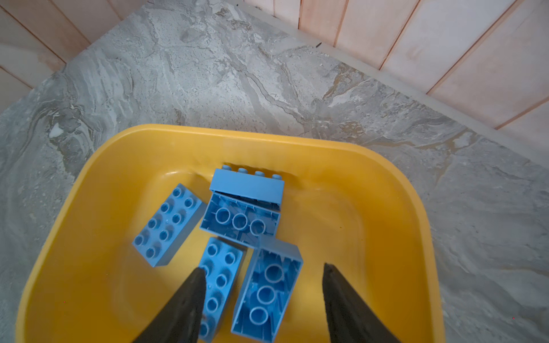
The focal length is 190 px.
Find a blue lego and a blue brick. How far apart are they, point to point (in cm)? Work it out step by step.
Blue lego: at (174, 220), depth ≈ 16.9 cm
Blue brick: at (237, 220), depth ≈ 16.7 cm
Offset in the image plane ≈ 5.6 cm
Depth offset = 16.9 - 16.7 = 0.2 cm
Straight-line distance = sqrt(offset in the image plane^2 + depth offset^2) = sqrt(5.6^2 + 0.2^2) = 5.6 cm
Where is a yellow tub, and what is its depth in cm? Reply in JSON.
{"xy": [353, 218], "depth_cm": 17.2}
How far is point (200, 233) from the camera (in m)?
0.184
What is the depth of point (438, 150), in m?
0.193
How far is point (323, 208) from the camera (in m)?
0.180
